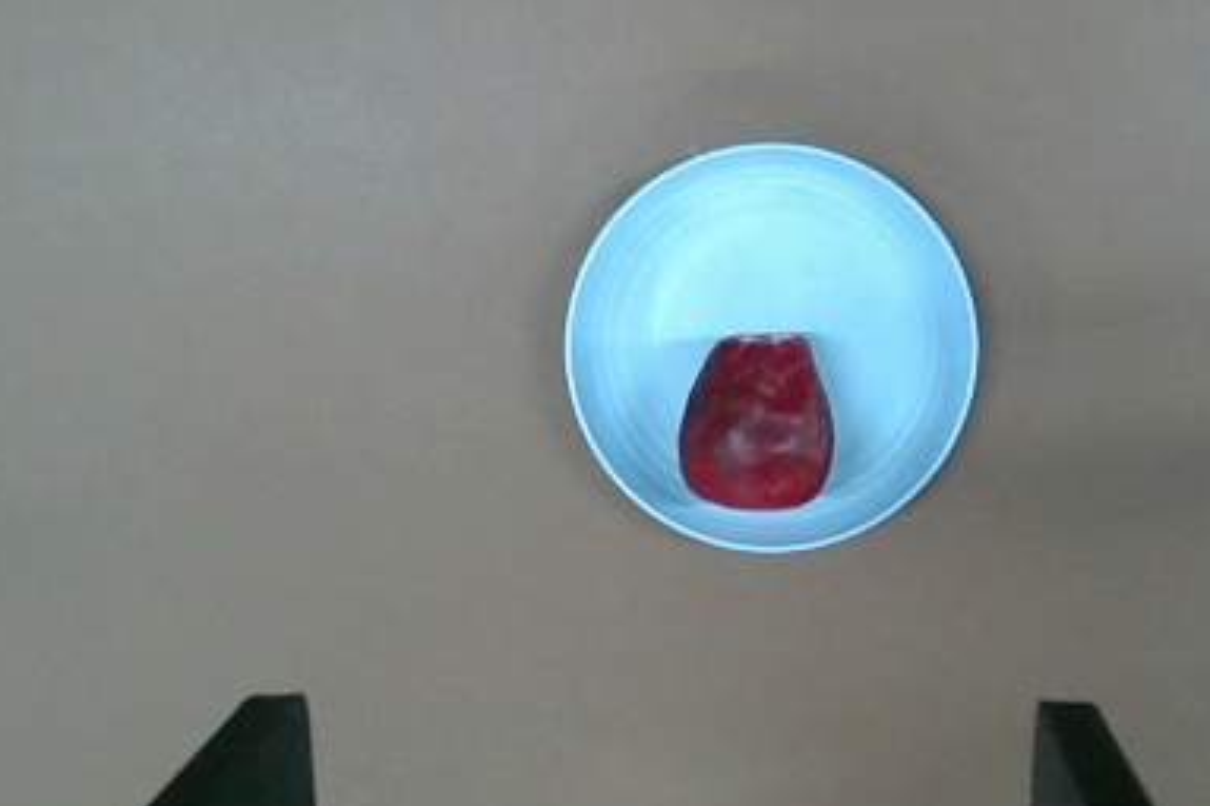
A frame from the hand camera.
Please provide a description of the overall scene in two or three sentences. A light blue round plate rests on a plain greyish-brown surface, with a dark red object resembling an apple lying on its lower part. Two dark gripper fingers are visible at the bottom edge of the picture, one towards the left and one towards the right. The remainder of the surface is empty.
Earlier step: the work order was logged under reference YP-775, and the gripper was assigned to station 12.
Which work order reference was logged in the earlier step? Reference YP-775
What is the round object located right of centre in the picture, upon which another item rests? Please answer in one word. Plate
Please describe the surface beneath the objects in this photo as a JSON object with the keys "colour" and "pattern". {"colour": "greyish-brown", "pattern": "plain"}
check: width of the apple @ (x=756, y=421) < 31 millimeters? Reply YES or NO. NO
